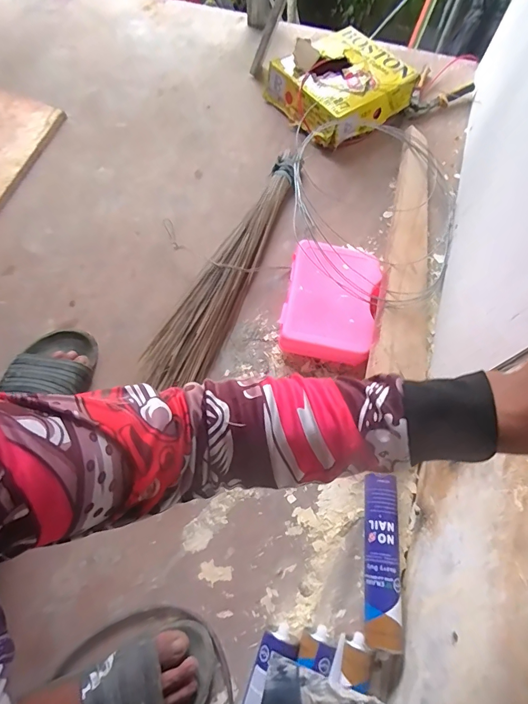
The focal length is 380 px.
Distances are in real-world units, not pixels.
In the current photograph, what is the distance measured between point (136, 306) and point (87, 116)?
1.854ft

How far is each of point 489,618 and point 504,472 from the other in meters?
0.134

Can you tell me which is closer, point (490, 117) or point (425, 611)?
point (425, 611)

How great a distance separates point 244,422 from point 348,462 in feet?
0.251

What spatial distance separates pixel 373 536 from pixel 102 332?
550 millimetres

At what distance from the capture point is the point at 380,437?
240 mm

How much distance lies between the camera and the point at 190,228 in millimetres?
791

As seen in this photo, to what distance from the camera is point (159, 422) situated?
0.258 meters

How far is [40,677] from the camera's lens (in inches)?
19.56

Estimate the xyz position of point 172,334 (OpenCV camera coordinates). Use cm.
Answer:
(-15.4, -2.9, 64.3)

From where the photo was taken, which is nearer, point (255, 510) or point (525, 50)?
point (255, 510)

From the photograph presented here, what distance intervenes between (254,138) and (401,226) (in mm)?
425

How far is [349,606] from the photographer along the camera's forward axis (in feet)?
1.754

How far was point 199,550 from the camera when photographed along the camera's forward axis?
0.562m

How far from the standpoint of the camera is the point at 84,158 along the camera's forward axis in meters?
0.860

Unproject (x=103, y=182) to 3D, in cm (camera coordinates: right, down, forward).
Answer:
(-35.8, -37.9, 85.1)

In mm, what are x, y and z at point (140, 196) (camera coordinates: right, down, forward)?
(-270, -340, 829)

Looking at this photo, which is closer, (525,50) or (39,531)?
(39,531)

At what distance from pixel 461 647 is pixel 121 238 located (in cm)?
81.4

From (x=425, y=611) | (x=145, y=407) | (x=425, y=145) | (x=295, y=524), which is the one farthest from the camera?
(x=425, y=145)

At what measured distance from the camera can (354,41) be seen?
0.948m

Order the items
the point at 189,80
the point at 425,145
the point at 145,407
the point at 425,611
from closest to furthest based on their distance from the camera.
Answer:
the point at 145,407 → the point at 425,611 → the point at 425,145 → the point at 189,80

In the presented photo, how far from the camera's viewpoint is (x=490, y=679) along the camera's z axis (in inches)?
12.94
